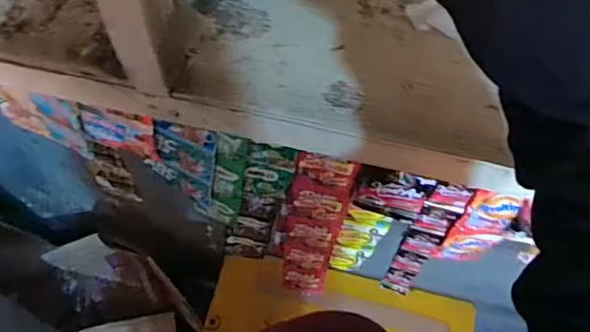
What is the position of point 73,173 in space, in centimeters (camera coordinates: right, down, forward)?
(-57.6, 1.9, 146.7)

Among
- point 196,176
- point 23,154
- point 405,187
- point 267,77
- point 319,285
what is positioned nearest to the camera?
point 267,77

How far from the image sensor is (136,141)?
79.2 cm

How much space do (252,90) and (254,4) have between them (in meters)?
0.093

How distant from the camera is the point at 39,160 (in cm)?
144.3

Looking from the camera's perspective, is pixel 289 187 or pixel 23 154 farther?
pixel 23 154

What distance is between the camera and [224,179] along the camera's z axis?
0.829m

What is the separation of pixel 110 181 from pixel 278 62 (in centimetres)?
69.0

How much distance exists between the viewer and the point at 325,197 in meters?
0.838

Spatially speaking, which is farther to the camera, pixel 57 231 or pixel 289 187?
pixel 57 231

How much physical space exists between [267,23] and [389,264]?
0.638 meters

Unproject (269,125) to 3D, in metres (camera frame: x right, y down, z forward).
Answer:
(-0.020, -0.032, 0.452)

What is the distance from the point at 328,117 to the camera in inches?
17.68

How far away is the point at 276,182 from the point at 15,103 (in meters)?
0.458

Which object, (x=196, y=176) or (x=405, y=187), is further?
(x=196, y=176)

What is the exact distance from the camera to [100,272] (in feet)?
5.515

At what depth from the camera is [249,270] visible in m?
1.628

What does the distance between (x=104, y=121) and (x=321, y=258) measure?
18.85 inches

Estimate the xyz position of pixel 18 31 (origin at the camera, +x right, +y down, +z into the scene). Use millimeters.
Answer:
(-232, -113, 475)

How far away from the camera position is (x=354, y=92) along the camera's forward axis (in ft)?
1.493

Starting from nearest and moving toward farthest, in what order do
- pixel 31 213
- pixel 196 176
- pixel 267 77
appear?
pixel 267 77 < pixel 196 176 < pixel 31 213

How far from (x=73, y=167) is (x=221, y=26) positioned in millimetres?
1108

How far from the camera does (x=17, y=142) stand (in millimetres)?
1406
